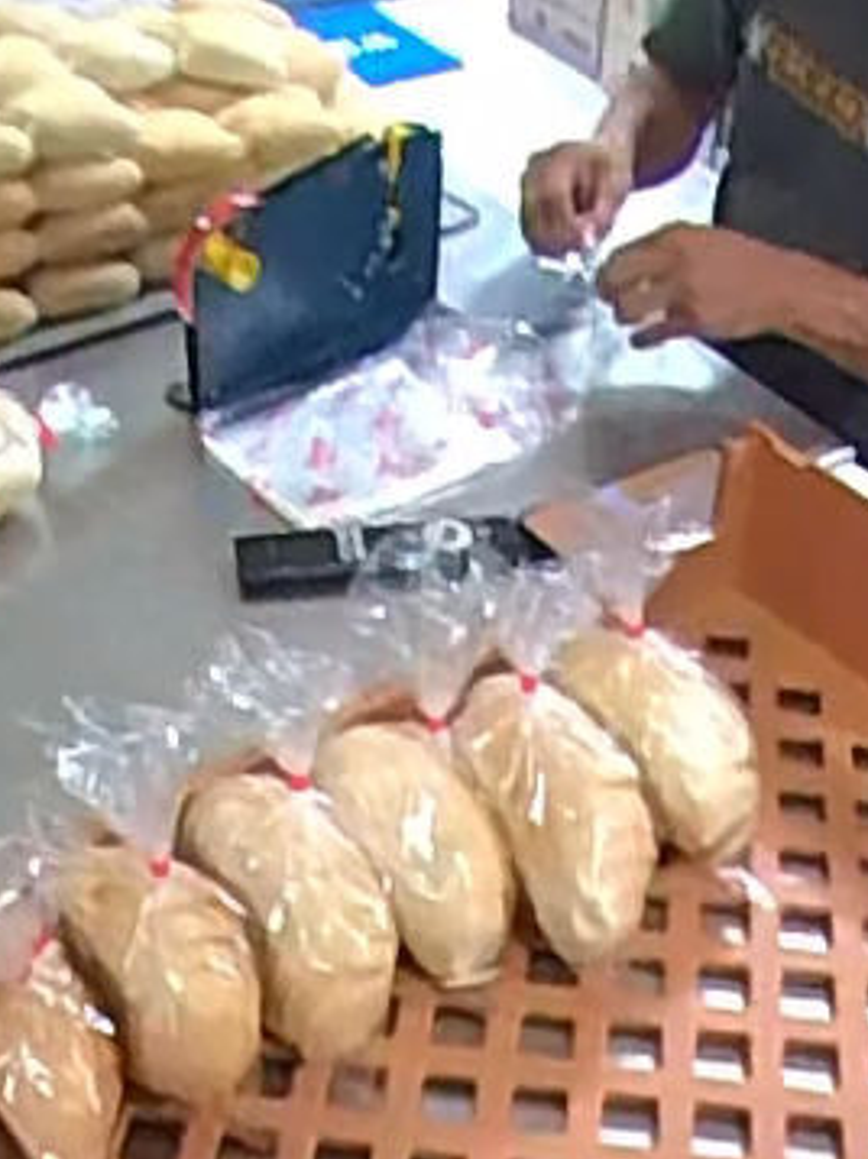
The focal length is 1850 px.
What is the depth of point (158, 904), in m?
0.711
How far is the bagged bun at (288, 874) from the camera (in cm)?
78.9
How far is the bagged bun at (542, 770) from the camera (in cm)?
82.8
